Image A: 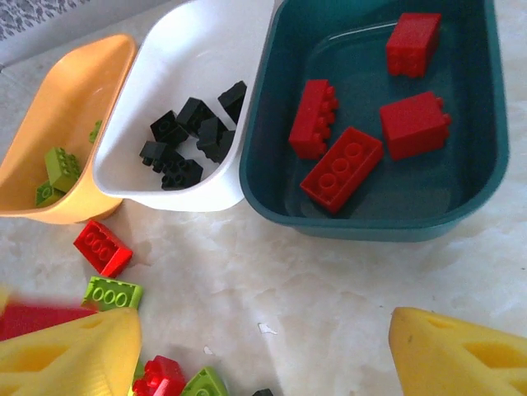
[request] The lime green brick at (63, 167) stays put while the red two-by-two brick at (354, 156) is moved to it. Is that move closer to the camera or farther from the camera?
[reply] farther
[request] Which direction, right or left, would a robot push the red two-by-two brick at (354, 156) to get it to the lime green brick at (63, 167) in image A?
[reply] left
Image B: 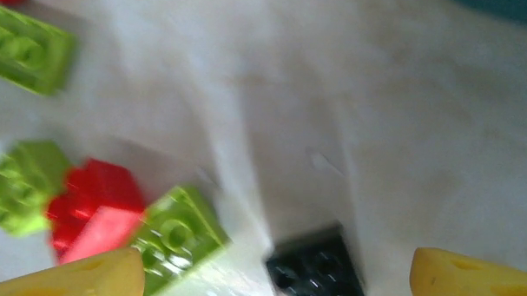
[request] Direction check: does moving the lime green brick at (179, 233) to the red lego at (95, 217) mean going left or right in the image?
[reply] left
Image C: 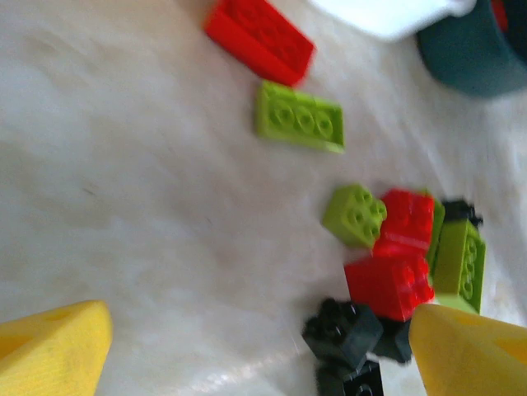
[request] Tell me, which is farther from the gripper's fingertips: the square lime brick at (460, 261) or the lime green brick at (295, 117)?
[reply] square lime brick
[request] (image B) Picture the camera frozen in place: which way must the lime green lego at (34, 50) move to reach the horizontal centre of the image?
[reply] right
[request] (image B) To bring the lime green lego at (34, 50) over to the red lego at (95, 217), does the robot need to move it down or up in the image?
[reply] down
